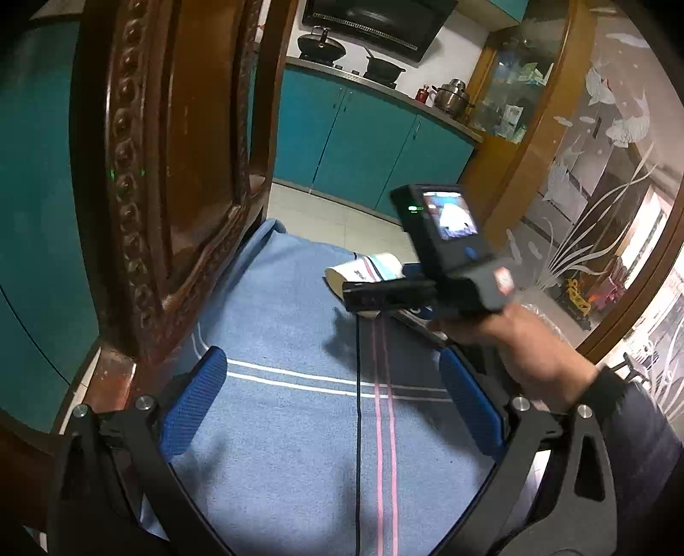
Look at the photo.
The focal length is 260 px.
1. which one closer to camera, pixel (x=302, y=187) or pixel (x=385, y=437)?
pixel (x=385, y=437)
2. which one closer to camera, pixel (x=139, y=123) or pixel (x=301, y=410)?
pixel (x=139, y=123)
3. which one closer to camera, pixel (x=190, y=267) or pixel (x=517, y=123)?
pixel (x=190, y=267)
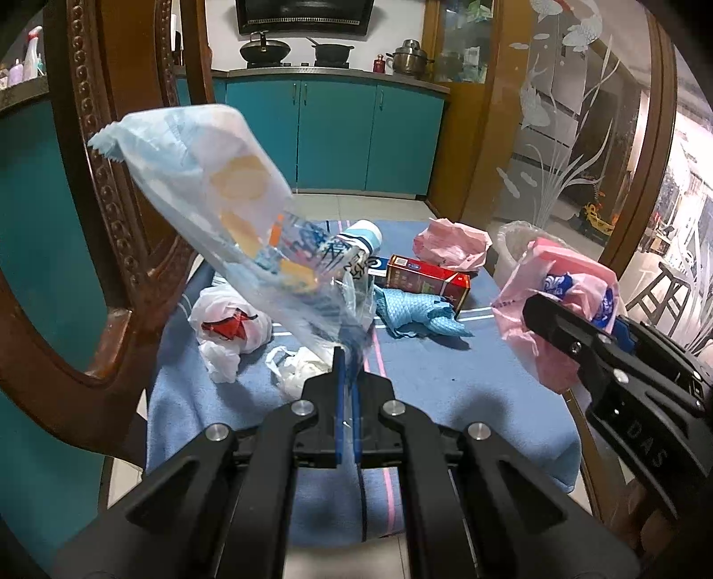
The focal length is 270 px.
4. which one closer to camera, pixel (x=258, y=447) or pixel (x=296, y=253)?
pixel (x=258, y=447)
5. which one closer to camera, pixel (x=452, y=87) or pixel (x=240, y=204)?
pixel (x=240, y=204)
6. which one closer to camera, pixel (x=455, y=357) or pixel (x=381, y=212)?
pixel (x=455, y=357)
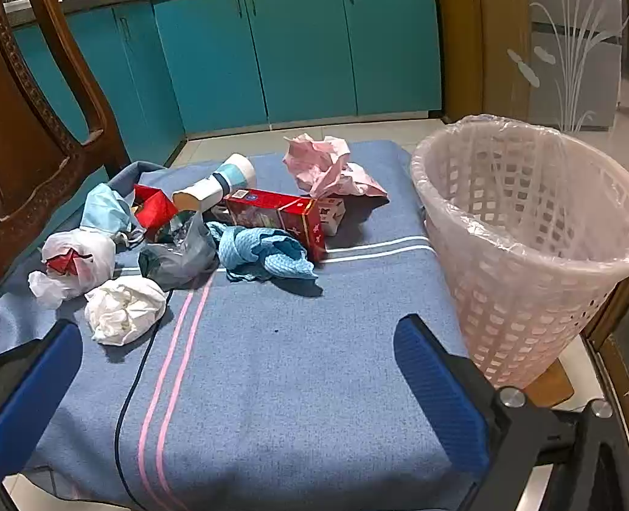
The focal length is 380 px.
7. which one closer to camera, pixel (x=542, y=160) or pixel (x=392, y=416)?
pixel (x=392, y=416)
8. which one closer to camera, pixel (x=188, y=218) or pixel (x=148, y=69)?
pixel (x=188, y=218)
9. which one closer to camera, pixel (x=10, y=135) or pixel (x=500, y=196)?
pixel (x=10, y=135)
